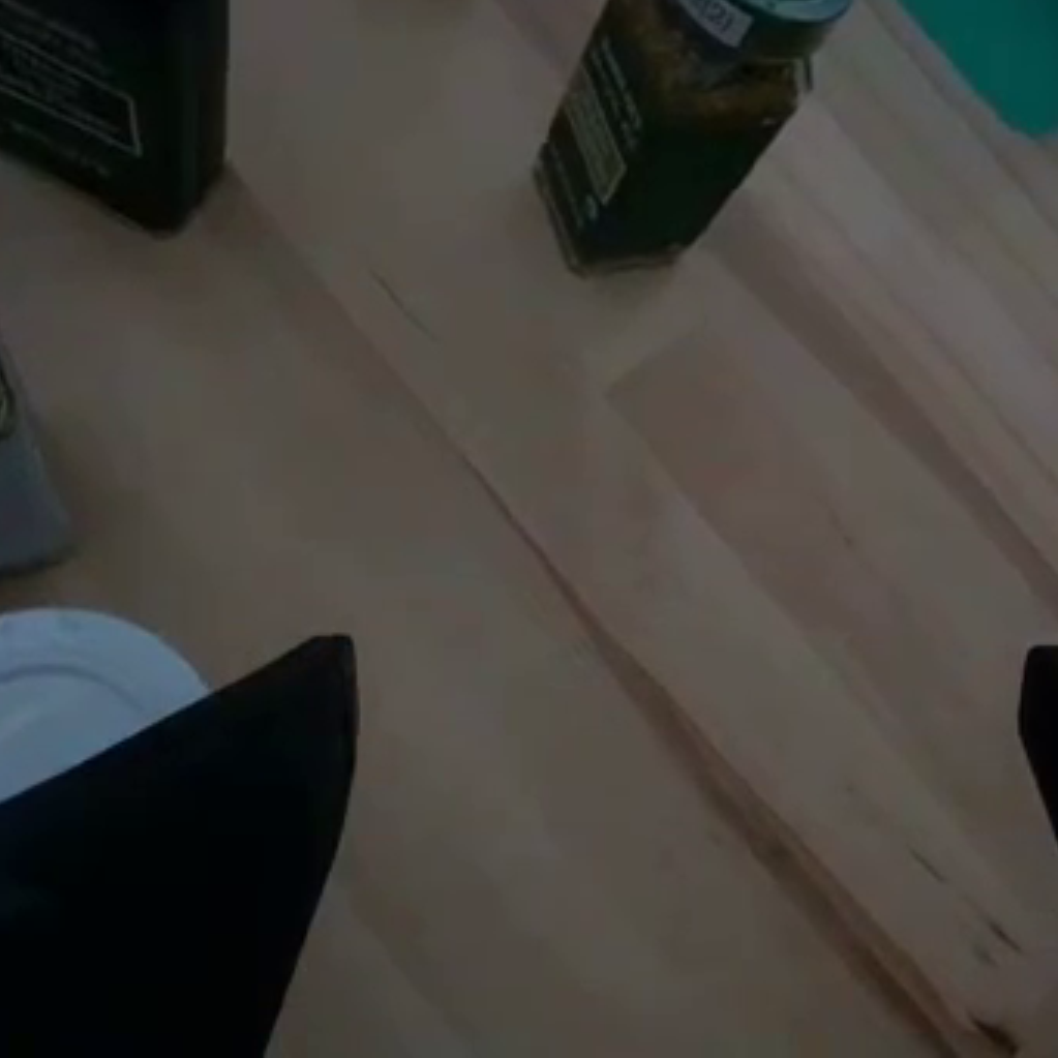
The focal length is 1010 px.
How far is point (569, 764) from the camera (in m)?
0.258
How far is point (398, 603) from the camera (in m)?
0.256
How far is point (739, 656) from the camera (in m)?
0.284
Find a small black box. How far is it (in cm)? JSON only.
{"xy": [79, 23], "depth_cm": 20.5}
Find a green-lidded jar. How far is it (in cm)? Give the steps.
Position in the image: (690, 82)
Edges: (587, 47), (775, 138)
Span in the image = sqrt((775 - 587)**2 + (138 - 47)**2) = 209 px
True span ~ 5.3 cm
Depth = focal length * true span / span in the image = 1010 * 5.3 / 209 = 25.6 cm
